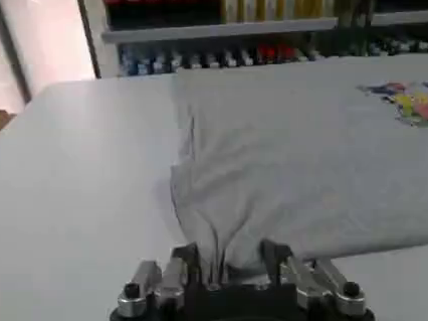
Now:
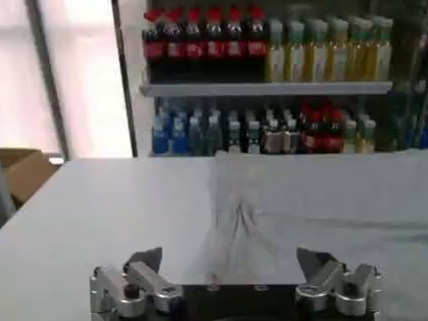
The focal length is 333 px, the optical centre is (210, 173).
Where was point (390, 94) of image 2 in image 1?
[335, 29]
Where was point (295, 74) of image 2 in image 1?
[249, 14]
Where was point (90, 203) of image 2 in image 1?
[74, 109]
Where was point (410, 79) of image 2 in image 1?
[352, 14]
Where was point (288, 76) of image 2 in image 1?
[243, 17]
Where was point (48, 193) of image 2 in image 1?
[37, 106]
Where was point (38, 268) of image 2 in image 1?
[42, 145]
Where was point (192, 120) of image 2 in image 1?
[156, 65]
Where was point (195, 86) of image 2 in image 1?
[155, 30]
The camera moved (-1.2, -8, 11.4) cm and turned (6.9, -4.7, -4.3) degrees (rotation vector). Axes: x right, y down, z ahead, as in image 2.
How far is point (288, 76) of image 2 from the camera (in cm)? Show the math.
In image 1: (243, 17)
Lens distortion: small
Without the rotation = (243, 17) rotated by (-6.9, 4.7, 4.3) degrees = (278, 66)
Disparity in x = 278 - 288 = -10 px
Pixels from centre = 278 - 210 = 68 px
Depth = (focal length * move right - pixels from centre * move ahead) / disparity = (333 * (-1.2) - 68 * 11.4) / (-10) = (-399.6 - 775.2) / (-10) = -1174.8 / (-10) = 117.5 cm
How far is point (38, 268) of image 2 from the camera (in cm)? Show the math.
In image 1: (42, 145)
Lens distortion: small
Without the rotation = (42, 145) rotated by (-6.9, 4.7, 4.3) degrees = (77, 174)
Disparity in y = 174 - 268 = -94 px
Pixels from centre = 174 - 173 = 1 px
Depth = (focal length * move down - pixels from centre * move ahead) / disparity = (333 * (-8) - 1 * 11.4) / (-94) = (-2664 - 11.4) / (-94) = -2675.4 / (-94) = 28.5 cm
